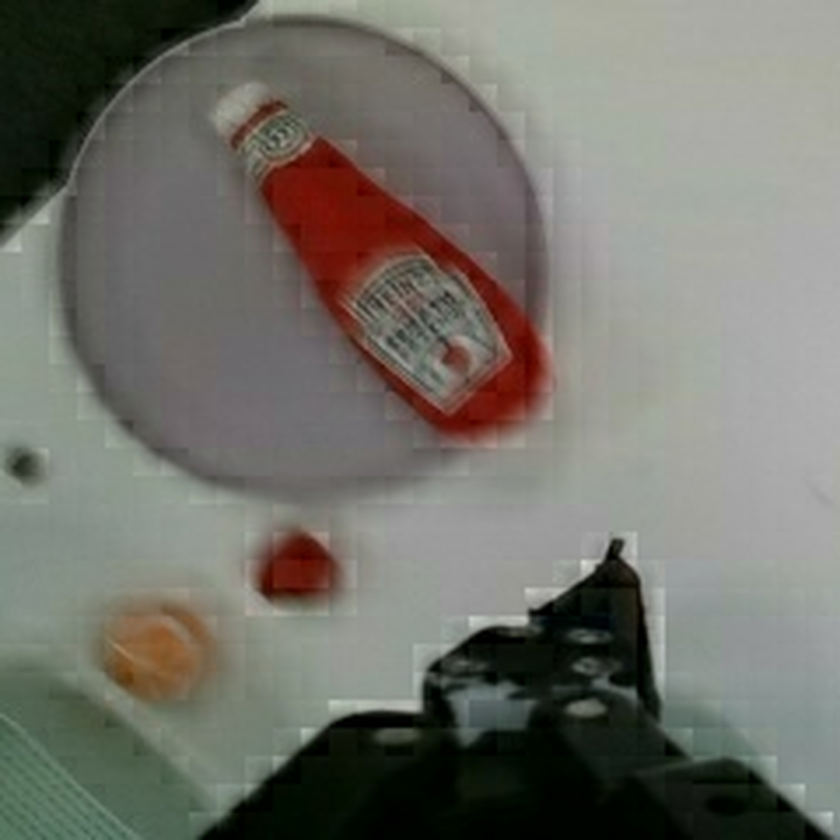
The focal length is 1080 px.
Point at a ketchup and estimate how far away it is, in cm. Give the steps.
Position in the image: (379, 302)
Endpoints: (218, 108), (525, 415)
Apparent size = √((525 − 218)² + (415 − 108)²) = 434 px
Actual size ≈ 21.5 cm
Depth = focal length × actual size ÷ apparent size = 1080 × 21.5 ÷ 434 = 53.5 cm
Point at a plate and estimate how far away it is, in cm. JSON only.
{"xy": [159, 369], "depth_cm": 54.9}
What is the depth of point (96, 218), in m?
0.528
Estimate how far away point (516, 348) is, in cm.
53.1
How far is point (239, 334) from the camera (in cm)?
55.1
